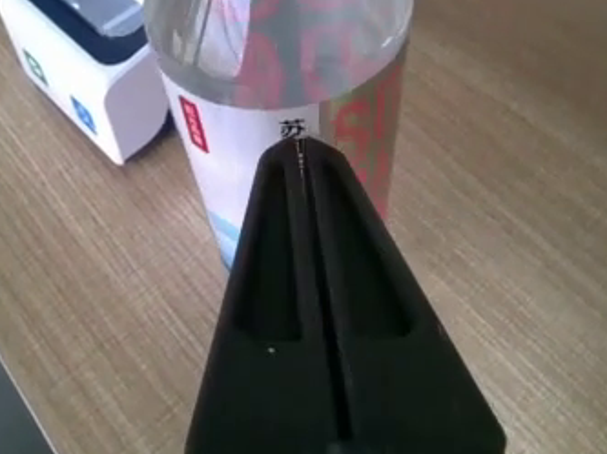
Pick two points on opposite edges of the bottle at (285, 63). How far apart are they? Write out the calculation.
Real size ≈ 4.9 cm
Opposite edges: (159, 63), (401, 63)
Apparent size = 401 − 159 = 242 px
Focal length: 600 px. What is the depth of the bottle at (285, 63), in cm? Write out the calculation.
Distance = focal length × real size / apparent size = 600 × 4.9 / 242 = 12.1 cm
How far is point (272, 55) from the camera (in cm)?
11.2
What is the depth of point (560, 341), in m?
0.229
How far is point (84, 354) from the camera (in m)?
0.249
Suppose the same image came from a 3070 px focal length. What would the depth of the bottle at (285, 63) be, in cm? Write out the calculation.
Distance = focal length × real size / apparent size = 3070 × 4.9 / 242 = 62.2 cm
